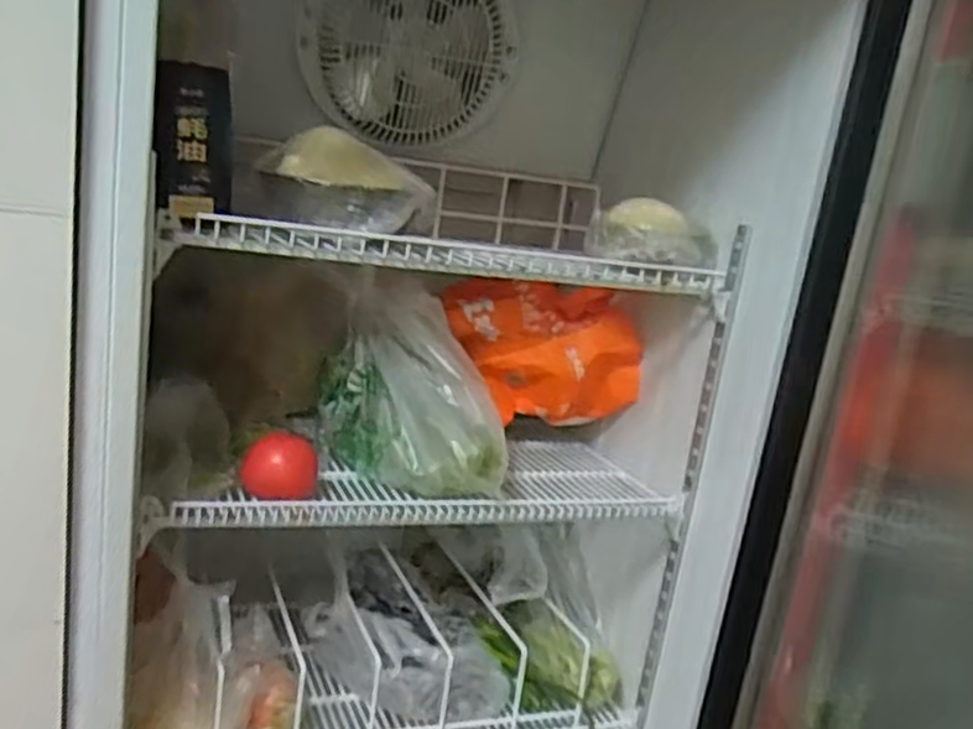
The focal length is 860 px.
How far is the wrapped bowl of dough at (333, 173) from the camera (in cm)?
74.1
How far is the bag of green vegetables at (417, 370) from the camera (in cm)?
87.2
